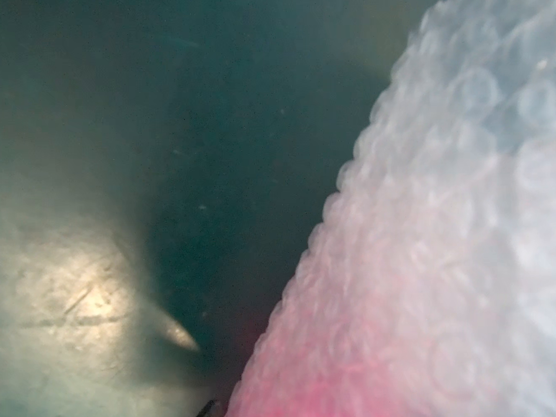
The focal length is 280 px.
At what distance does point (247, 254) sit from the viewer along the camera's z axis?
0.09 m

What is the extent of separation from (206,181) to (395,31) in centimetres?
7.0

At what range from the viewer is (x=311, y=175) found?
0.09m

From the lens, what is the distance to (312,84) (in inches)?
3.26

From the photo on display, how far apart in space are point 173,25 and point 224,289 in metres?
0.07

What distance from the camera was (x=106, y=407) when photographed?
0.10 metres

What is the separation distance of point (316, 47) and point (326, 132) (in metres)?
0.02

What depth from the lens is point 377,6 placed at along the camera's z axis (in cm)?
8.1

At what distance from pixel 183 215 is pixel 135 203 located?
12 mm

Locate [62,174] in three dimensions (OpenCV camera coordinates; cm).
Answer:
(-5.0, -0.7, 7.6)

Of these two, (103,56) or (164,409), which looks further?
(164,409)

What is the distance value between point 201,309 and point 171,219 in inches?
1.16

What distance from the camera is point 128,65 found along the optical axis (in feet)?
0.24

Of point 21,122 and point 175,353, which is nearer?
point 21,122

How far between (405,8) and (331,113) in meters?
0.04

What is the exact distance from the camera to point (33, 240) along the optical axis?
0.08 meters

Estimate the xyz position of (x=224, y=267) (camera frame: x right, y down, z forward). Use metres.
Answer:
(-0.016, 0.018, 0.091)

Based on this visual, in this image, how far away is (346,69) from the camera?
0.08 meters

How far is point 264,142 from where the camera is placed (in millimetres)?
84

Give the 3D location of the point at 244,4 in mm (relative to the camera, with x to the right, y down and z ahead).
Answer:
(-8, -47, 74)
